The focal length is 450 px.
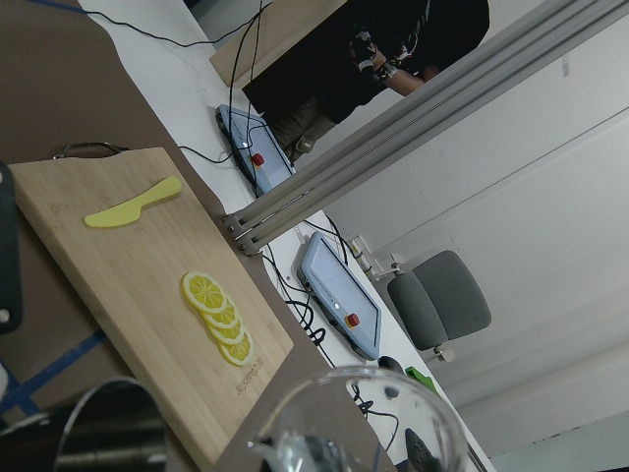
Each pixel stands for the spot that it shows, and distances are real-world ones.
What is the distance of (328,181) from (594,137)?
2.125 metres

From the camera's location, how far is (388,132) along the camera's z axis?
577 mm

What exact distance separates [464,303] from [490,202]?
0.564 metres

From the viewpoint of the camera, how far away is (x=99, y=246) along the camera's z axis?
44.0 cm

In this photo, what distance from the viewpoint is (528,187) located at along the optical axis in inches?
92.68

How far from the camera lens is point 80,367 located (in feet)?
1.248

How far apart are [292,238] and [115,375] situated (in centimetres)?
71.9

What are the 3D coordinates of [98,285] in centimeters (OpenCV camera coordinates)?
(-19.8, 4.7, 41.5)

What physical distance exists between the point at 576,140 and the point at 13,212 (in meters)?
2.542

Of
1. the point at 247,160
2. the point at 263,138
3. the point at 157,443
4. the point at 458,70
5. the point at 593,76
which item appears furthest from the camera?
the point at 593,76

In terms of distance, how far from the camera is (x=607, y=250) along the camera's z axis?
2.343 m

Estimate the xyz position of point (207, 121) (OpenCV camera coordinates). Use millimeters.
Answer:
(-250, -262, 1052)

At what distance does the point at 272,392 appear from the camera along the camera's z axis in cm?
56.7

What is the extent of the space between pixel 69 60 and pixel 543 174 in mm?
2283

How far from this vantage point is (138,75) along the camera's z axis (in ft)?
2.964

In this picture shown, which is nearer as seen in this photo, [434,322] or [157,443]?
[157,443]

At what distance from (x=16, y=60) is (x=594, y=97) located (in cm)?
239.2

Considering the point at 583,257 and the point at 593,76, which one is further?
the point at 583,257

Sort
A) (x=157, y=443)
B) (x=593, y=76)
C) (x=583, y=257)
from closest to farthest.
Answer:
1. (x=157, y=443)
2. (x=593, y=76)
3. (x=583, y=257)

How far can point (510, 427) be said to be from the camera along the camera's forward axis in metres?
2.214

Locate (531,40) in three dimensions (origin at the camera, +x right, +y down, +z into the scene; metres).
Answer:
(0.242, -0.218, 0.510)

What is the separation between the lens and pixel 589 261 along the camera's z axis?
2.382 meters

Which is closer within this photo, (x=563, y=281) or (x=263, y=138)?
(x=263, y=138)
